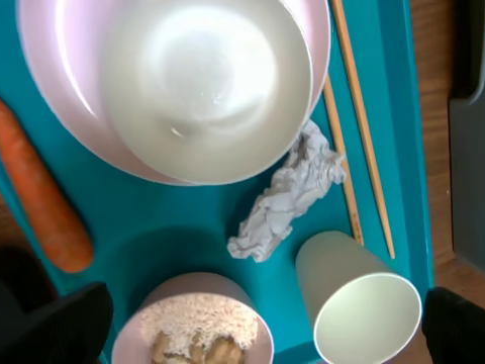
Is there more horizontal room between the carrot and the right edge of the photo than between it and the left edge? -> Yes
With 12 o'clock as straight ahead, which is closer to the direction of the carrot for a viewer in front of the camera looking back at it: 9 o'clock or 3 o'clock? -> 3 o'clock
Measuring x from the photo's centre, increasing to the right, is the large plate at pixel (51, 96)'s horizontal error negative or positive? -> Negative
